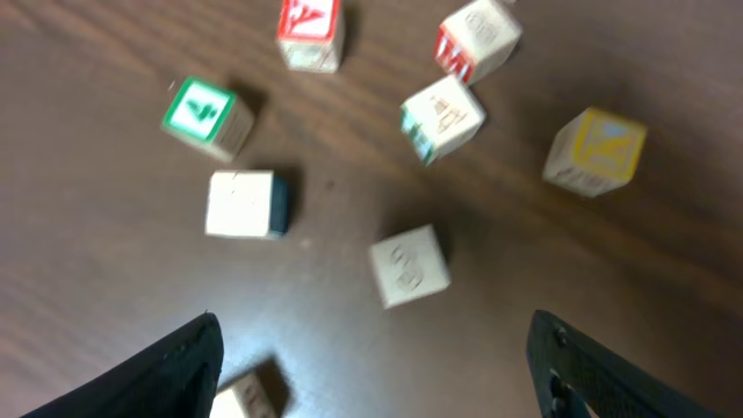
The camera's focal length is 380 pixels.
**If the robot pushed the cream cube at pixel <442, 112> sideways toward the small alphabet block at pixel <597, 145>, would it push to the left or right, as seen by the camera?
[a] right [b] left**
[a] right

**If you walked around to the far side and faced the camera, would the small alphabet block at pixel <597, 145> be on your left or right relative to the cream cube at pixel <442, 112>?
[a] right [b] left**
[b] left

